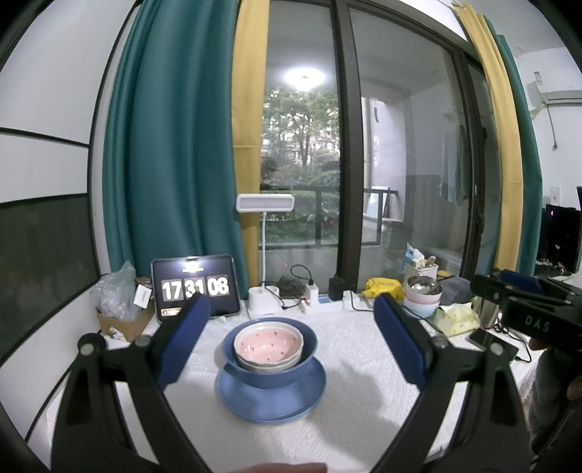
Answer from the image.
does the camera sit more than 60cm from the table at [364, 393]
Return a boolean.
False

Now find how far the big blue bowl at [270, 380] is from the flat blue plate at [271, 398]. Answer in cm.
6.7

Can you tell how far the point at [249, 316] is from the camera? Answer in cm.
60.6

Calculate the distance from the point at [431, 98] to the table at [364, 393]. Answer in cm.
124.3

how far is it the pink bowl at [268, 344] to the point at [284, 42]
Answer in cm.
100.3

Report the depth value at the big blue bowl at [270, 380]. Answer in cm.
28.8

